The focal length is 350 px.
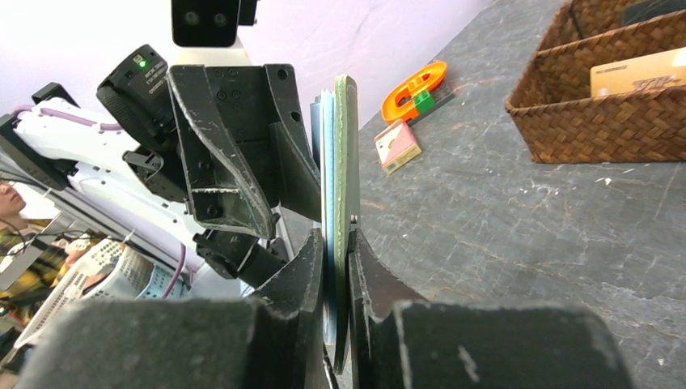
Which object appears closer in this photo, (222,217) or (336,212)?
(336,212)

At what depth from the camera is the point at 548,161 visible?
371 millimetres

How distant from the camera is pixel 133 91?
271 millimetres

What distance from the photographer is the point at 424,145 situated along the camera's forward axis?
55.9cm

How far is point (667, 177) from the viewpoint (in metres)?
0.286

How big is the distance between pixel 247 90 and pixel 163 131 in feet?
0.347

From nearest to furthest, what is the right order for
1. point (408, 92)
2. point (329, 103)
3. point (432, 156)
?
point (329, 103), point (432, 156), point (408, 92)

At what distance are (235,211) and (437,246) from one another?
0.265 metres

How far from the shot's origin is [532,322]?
0.107 feet

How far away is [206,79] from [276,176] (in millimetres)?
76

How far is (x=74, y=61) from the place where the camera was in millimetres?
623

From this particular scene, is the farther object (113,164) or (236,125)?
(113,164)

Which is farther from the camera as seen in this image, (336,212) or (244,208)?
(244,208)

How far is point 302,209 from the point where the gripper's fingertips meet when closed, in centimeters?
7.6

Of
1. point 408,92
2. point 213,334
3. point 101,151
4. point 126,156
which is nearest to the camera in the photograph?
point 213,334

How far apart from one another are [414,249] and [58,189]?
489 mm

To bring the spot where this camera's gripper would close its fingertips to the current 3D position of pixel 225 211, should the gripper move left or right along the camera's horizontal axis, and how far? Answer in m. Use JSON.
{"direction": "left", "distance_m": 0.072}

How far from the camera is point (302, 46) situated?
742 mm

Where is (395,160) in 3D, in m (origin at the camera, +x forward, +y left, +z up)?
(0.560, -0.088, 0.056)

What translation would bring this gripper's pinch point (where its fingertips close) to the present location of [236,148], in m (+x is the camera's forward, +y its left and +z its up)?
(0.048, 0.058, 0.043)

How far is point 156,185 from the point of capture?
13.68 inches

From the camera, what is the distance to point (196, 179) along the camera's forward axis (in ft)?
0.710

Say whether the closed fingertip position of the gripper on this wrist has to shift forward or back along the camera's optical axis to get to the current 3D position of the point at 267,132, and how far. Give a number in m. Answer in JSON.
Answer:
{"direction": "forward", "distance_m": 0.096}

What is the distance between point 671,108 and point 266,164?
29.9cm

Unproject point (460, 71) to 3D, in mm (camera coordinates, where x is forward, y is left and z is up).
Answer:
(640, -220, 228)

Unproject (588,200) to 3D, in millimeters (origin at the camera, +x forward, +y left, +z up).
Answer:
(318, -227, -5)

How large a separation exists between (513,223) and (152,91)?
35.3 cm
